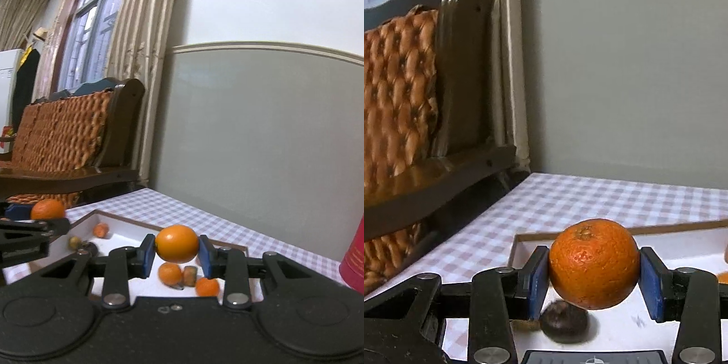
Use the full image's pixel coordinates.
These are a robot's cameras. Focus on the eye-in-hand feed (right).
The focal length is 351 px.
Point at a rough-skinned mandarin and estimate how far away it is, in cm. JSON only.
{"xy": [594, 263], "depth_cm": 13.1}
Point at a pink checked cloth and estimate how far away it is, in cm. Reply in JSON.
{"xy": [689, 203], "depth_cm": 54.6}
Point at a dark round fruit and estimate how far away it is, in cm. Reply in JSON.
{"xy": [565, 321], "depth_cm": 26.4}
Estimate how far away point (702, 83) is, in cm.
60.0
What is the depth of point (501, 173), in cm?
68.4
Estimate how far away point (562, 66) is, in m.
0.681
